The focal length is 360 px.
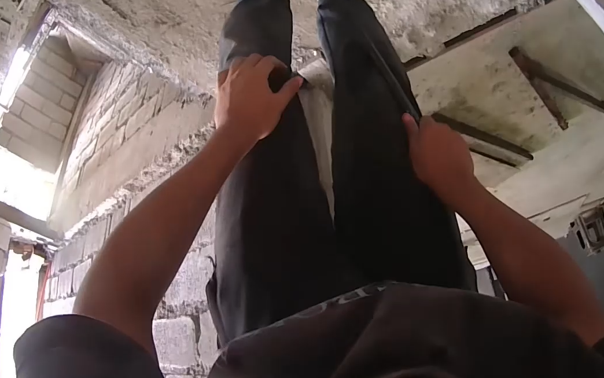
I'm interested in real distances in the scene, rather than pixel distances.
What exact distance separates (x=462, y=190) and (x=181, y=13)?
85.3cm

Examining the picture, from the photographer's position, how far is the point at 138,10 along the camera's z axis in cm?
83.2

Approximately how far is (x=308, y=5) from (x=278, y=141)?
1.924 ft

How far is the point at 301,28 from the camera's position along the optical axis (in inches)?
36.79

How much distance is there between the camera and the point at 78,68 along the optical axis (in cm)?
370.1

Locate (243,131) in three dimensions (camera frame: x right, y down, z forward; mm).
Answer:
(-73, -70, 431)

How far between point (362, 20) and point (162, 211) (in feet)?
1.608

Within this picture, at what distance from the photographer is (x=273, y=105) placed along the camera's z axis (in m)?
0.461

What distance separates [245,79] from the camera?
0.440 m

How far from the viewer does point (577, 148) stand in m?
1.757

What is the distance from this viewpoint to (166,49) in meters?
0.960

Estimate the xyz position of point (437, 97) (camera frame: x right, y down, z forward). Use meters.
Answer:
(0.505, -0.335, 1.232)

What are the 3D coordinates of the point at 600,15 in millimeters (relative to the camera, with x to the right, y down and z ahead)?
(768, -427, 588)

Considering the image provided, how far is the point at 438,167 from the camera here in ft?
1.464

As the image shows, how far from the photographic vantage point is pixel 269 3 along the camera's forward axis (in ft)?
2.107

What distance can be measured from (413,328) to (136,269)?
0.830ft
